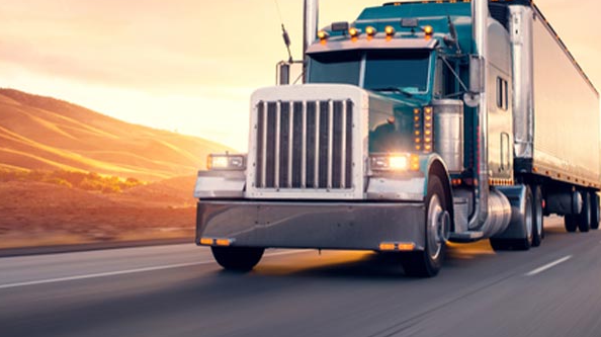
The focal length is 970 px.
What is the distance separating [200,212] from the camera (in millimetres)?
13930

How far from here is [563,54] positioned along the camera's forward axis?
2450cm

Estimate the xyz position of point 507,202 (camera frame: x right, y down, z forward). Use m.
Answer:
(3.97, 0.66, 18.42)

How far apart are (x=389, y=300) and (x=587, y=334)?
2929 mm

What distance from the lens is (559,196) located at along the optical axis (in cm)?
2734

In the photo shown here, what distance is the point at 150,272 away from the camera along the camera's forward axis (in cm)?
1431

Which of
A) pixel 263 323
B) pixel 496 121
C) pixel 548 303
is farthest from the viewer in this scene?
pixel 496 121

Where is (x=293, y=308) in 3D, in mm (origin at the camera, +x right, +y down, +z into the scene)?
(-57, 1459, 10324)

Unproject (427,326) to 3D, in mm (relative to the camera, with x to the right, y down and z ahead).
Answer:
(1191, 1468, 9082)

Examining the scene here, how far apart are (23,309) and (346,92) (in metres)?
5.26

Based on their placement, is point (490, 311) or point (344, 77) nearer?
point (490, 311)

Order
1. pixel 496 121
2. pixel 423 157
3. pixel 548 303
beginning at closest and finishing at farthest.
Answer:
1. pixel 548 303
2. pixel 423 157
3. pixel 496 121

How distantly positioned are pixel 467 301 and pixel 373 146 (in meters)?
3.48

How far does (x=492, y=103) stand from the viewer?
1691 cm

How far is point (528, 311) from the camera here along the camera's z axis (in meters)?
10.3

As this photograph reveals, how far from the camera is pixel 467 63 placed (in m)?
15.4

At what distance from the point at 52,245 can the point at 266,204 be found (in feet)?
30.2

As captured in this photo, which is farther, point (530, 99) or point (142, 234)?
point (142, 234)

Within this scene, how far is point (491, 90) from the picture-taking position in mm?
16972

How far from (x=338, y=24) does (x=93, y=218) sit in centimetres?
1792

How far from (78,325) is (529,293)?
5582 millimetres

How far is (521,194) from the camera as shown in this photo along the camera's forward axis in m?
19.4

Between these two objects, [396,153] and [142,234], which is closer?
[396,153]
